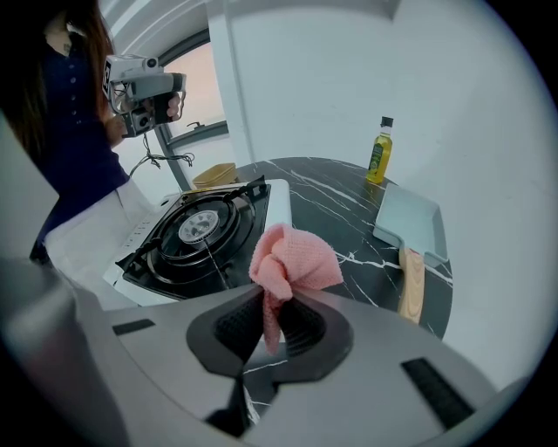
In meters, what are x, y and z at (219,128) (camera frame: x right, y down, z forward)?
(-0.484, -0.765, 0.914)

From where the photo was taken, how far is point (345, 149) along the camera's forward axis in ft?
2.386

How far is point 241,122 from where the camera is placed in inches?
26.55

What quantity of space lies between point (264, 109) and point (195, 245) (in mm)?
846

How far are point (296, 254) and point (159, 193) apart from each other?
7.274ft

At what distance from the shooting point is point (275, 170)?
20.00 inches

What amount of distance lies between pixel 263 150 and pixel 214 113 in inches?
23.93

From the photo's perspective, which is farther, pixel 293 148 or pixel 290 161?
pixel 293 148

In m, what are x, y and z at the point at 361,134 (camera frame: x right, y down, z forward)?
(0.516, -0.526, 0.643)

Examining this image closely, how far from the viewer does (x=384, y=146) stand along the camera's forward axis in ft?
0.951

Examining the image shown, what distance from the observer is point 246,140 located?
753mm

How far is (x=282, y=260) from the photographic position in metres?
0.096

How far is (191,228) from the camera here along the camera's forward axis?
7.54 inches

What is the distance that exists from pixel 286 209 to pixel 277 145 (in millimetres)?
754

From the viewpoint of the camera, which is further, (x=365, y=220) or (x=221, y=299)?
(x=365, y=220)

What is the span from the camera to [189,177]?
1299mm

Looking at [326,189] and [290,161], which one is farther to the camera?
[290,161]
